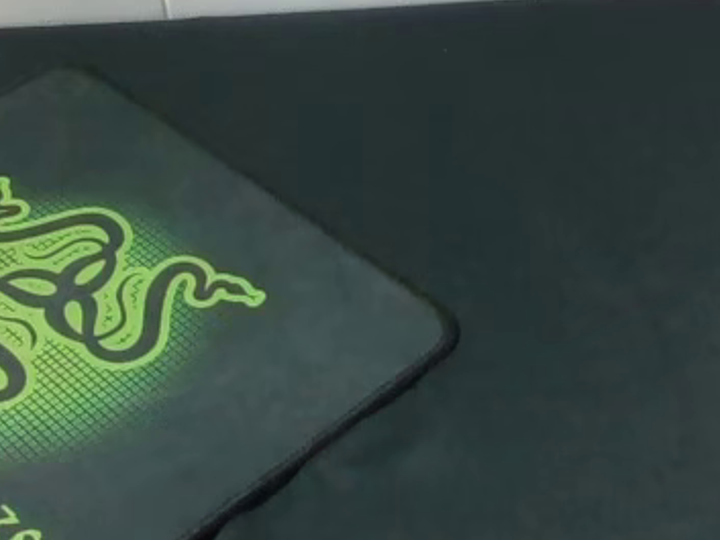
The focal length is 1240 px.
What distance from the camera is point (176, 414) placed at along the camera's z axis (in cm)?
46.5

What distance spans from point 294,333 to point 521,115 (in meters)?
0.174

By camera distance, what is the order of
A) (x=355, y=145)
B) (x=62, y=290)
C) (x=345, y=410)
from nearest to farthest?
(x=345, y=410)
(x=62, y=290)
(x=355, y=145)

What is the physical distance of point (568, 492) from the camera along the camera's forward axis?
0.438 m

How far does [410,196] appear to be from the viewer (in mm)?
556

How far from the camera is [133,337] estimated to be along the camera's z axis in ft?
1.625

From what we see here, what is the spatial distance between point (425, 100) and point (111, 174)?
155 mm

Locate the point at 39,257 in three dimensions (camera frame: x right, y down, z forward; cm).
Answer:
(-13.8, -0.5, 53.1)

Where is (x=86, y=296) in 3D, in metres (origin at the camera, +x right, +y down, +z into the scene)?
(-0.114, 0.011, 0.512)

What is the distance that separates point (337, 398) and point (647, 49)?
0.268m

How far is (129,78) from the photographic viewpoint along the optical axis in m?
0.630

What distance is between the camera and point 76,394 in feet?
1.556

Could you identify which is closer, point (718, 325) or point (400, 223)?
point (718, 325)

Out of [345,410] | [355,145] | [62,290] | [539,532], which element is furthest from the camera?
[355,145]

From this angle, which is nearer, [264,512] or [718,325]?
[264,512]

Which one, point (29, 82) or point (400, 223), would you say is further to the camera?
point (29, 82)

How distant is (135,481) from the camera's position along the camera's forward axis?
1.456ft

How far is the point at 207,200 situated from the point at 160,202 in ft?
0.069

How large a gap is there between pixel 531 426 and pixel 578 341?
0.048 m

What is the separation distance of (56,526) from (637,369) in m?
0.224

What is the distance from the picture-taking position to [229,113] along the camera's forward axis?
60.5 cm

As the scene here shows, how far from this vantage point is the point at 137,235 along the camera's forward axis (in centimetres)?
53.9

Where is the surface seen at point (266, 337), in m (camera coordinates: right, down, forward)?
(-0.037, 0.027, 0.493)
